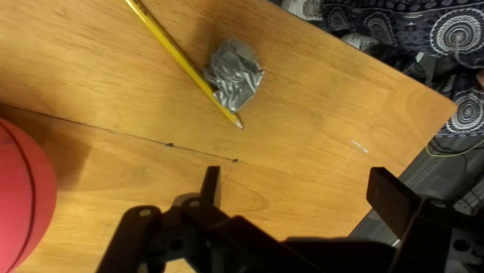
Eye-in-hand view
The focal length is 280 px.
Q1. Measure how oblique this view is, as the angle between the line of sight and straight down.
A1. 36°

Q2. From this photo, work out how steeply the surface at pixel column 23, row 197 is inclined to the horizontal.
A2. 60°

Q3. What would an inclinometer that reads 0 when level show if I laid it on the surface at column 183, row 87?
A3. 0°

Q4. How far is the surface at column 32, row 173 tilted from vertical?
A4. 2°

